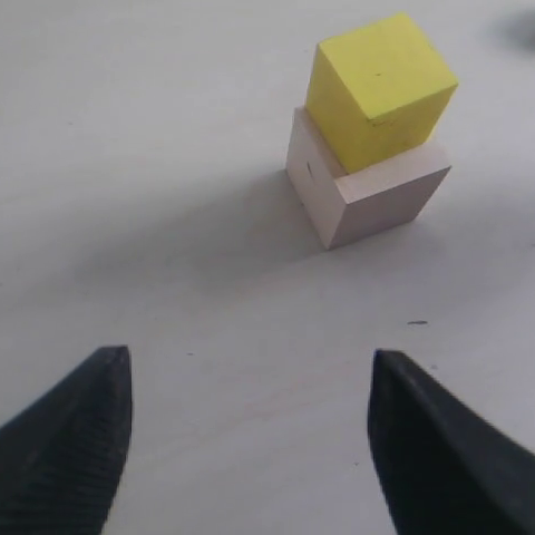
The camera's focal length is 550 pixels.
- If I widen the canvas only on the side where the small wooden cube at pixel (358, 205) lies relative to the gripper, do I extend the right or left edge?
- Right
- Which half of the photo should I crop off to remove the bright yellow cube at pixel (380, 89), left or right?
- Right
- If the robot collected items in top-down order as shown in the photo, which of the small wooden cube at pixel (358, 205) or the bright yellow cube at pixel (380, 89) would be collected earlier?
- The bright yellow cube
